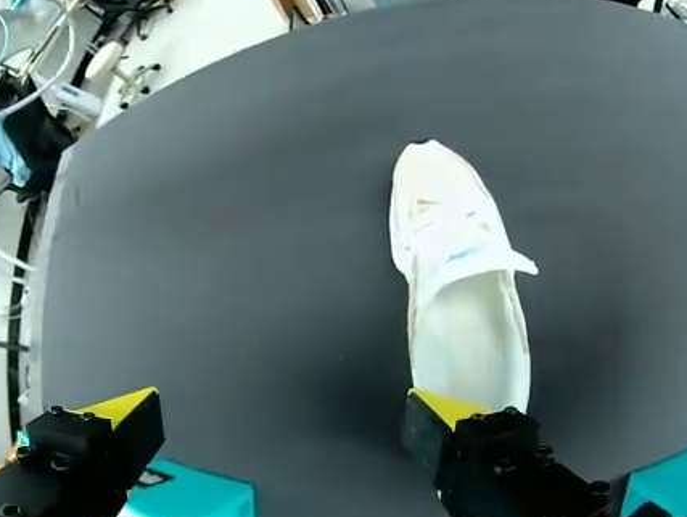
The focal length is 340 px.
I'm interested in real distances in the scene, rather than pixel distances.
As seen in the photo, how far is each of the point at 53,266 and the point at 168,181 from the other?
1.276 feet

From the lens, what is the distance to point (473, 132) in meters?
0.345

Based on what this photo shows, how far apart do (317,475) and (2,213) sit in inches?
121.33

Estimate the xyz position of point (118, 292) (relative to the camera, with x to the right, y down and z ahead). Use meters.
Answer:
(-0.352, 0.053, 0.450)

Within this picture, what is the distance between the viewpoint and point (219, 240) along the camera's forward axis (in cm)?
40.8

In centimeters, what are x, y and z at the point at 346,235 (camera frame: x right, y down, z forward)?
(0.4, -2.4, 36.0)

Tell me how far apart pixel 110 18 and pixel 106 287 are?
3.962 m

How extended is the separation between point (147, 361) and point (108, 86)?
3.083 m

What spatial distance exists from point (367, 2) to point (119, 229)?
766 mm

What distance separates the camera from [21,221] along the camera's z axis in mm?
1890

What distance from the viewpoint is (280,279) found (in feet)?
1.215

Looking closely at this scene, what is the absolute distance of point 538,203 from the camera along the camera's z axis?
30.8cm

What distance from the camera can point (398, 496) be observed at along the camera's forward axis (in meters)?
0.275

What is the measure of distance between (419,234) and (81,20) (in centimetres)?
441.6

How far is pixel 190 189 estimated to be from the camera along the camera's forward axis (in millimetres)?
448

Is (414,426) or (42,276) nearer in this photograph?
(414,426)

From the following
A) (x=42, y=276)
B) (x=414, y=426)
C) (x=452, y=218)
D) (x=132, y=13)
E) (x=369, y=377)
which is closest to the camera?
(x=414, y=426)

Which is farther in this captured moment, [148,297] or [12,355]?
[12,355]

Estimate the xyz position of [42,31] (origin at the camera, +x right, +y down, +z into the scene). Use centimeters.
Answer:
(-290.3, -242.7, 182.0)

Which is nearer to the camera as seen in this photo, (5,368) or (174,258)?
(174,258)

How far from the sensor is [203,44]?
1.868 meters

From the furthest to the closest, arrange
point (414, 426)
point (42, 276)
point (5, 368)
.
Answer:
point (5, 368) → point (42, 276) → point (414, 426)

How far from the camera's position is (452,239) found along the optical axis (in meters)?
0.211
